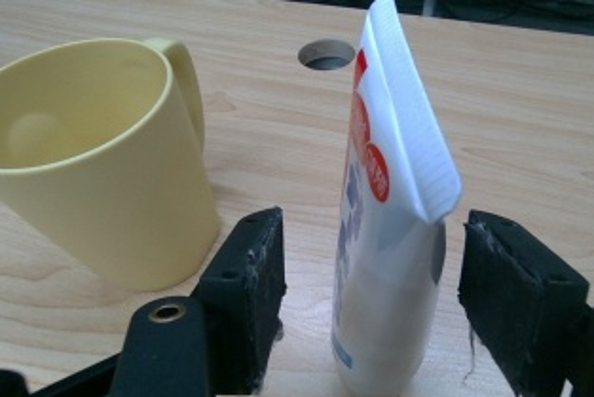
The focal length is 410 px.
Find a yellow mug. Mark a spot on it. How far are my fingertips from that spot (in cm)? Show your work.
Where the fingertips would meet: at (373, 251), depth ≈ 11.2 cm
Yellow mug: at (74, 132), depth ≈ 20.9 cm
Ahead = object depth − fingertip depth = 20.9 − 11.2 = 9.7 cm
Right of the fingertips ≈ -14.5 cm
Down from the fingertips ≈ -5.5 cm
Straight-line distance = √(ahead² + right² + down²) = √(9.7² + (-14.5)² + (-5.5)²) = 18.3 cm
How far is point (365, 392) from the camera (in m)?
0.17
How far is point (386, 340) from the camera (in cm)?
11.7
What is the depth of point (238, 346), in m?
0.08
